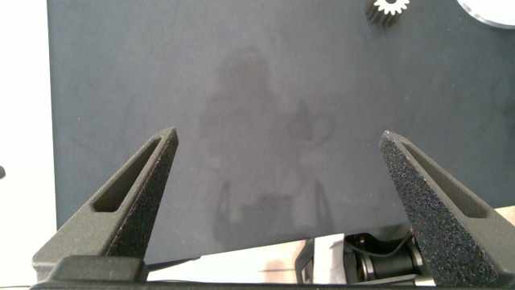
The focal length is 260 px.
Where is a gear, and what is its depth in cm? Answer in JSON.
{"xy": [378, 14], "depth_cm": 32.0}
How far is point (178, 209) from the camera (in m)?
0.308
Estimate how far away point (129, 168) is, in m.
0.092
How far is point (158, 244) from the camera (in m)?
0.302
